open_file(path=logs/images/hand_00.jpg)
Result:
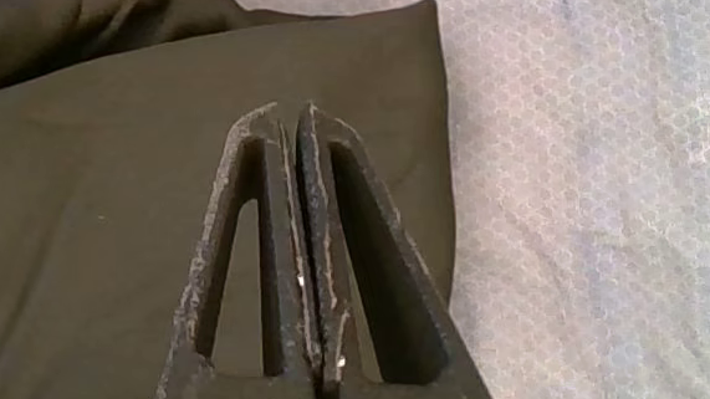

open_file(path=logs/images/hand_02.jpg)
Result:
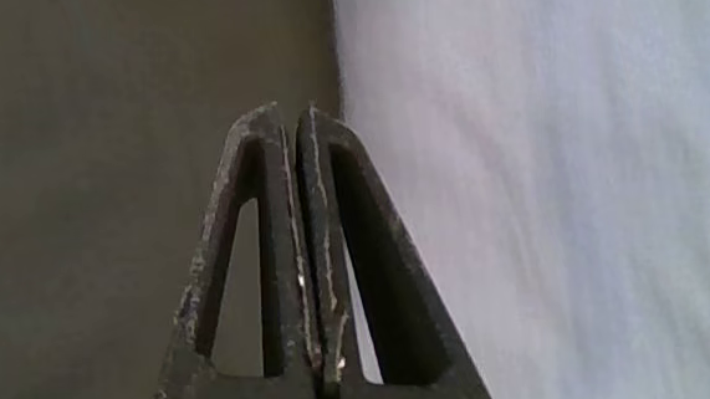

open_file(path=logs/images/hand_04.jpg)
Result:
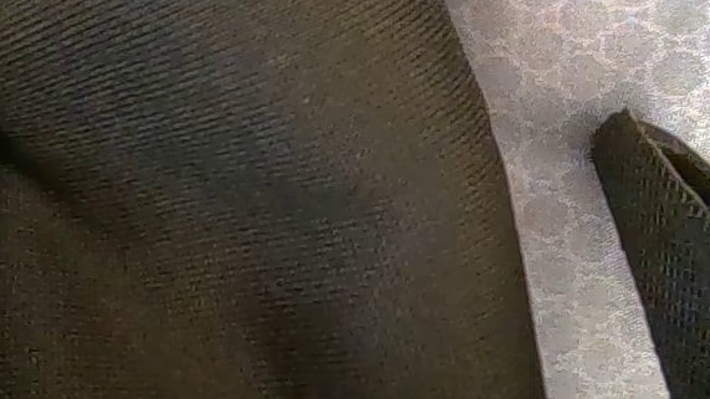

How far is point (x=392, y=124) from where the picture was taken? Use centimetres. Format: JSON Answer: {"result_cm": 11.2}
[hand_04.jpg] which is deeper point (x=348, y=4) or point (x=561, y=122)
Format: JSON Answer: {"result": "point (x=561, y=122)"}
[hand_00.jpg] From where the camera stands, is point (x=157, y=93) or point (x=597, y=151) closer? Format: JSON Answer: {"result": "point (x=157, y=93)"}
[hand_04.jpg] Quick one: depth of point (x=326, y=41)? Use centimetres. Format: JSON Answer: {"result_cm": 10.7}
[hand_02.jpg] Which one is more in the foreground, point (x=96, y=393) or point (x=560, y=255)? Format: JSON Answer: {"result": "point (x=96, y=393)"}
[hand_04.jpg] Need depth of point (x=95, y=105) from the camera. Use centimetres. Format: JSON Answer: {"result_cm": 10.2}
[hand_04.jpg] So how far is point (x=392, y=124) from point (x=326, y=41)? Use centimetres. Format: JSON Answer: {"result_cm": 1.5}
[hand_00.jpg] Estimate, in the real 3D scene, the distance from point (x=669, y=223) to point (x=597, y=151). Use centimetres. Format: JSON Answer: {"result_cm": 4.7}
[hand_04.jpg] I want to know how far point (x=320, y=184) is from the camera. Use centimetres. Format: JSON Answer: {"result_cm": 11.1}
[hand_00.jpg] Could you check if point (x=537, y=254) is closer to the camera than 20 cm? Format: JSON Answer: {"result": false}
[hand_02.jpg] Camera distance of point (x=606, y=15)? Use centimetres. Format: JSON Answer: {"result_cm": 25.4}
